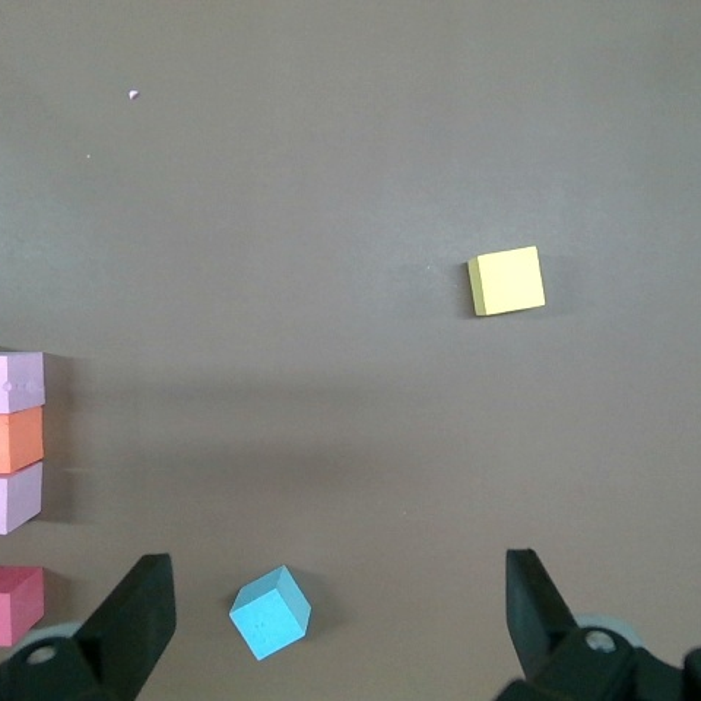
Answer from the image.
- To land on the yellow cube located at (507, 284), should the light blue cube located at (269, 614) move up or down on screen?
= up
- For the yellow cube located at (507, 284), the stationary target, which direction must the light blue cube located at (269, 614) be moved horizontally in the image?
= right
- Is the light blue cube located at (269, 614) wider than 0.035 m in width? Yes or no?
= Yes
